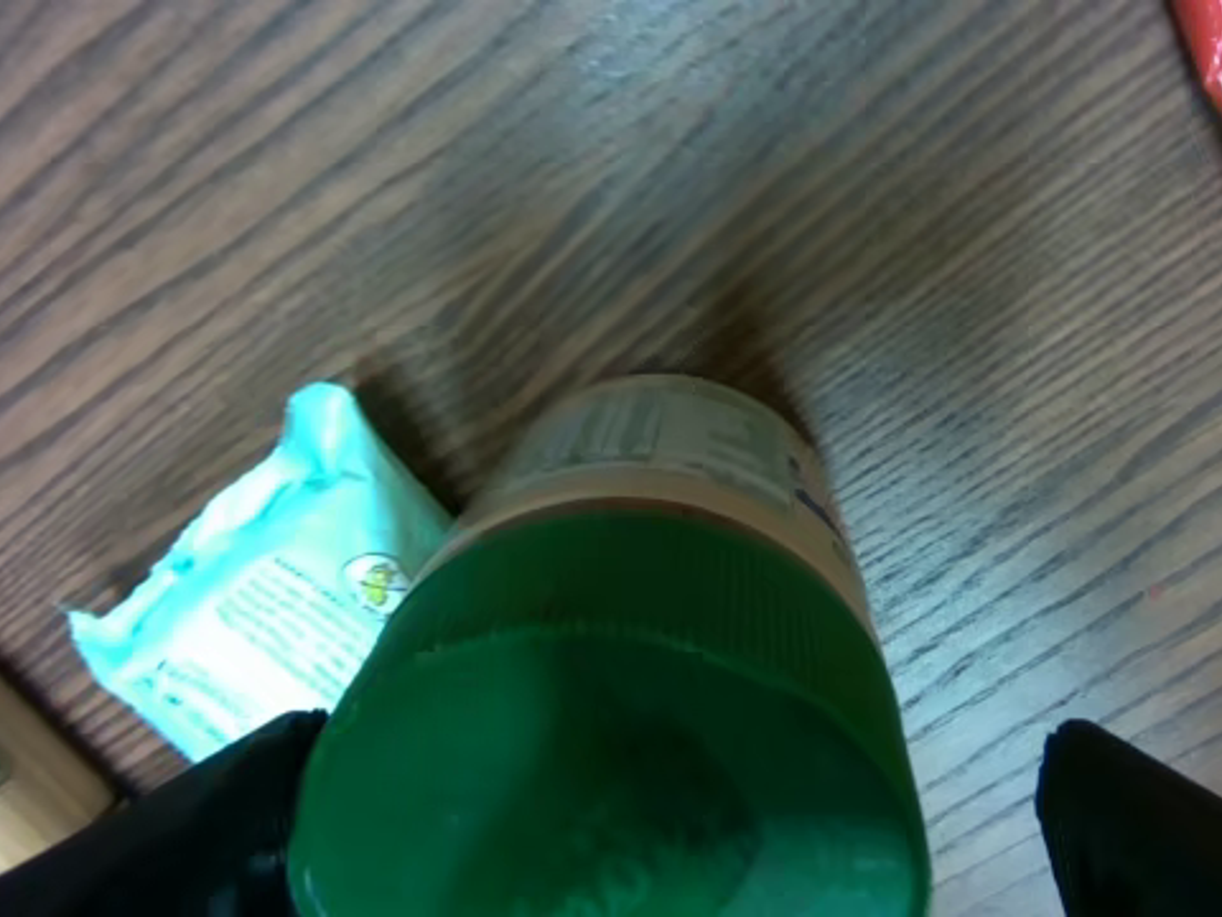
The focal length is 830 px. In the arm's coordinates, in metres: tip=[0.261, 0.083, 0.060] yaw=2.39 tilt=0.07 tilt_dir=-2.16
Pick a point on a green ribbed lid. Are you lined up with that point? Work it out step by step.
Green ribbed lid: at (609, 750)
Going straight down, the gripper lands at: (693, 758)
Error right in the image ≈ -0.008 m
Error up in the image ≈ 0.014 m
Image right, in the arm's axes = (cos(yaw), sin(yaw)) = (cos(2.39), sin(2.39)) = (-0.731, 0.683)
Image up, in the arm's axes = (-sin(yaw), cos(yaw)) = (-0.683, -0.731)
Move = error right × image right + error up × image up = -0.008 × (-0.731, 0.683) + 0.014 × (-0.683, -0.731) = (-0.004, -0.016) m
New position = tip + move = (0.261, 0.083) + (-0.004, -0.016) = (0.257, 0.067) m
Distance to move = √((-0.004)² + (-0.016)²) = 0.016 m
Lined up (within 0.02 m)? 0.016 < 0.02, so yes
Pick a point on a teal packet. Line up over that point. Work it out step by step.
Teal packet: at (235, 640)
Going straight down, the gripper lands at: (693, 758)
Error right in the image ≈ -0.080 m
Error up in the image ≈ -0.014 m (as if seen from straight overhead; perspective puts the point's pixel above the landing spot)
Image right, in the arm's axes = (cos(yaw), sin(yaw)) = (cos(2.39), sin(2.39)) = (-0.731, 0.683)
Image up, in the arm's axes = (-sin(yaw), cos(yaw)) = (-0.683, -0.731)
Move = error right × image right + error up × image up = -0.080 × (-0.731, 0.683) + (-0.014) × (-0.683, -0.731) = (0.068, -0.044) m
New position = tip + move = (0.261, 0.083) + (0.068, -0.044) = (0.329, 0.039) m
Distance to move = √(0.068² + (-0.044)²) = 0.081 m
Lined up already (within 0.02 m)? 0.081 ≥ 0.02, so no
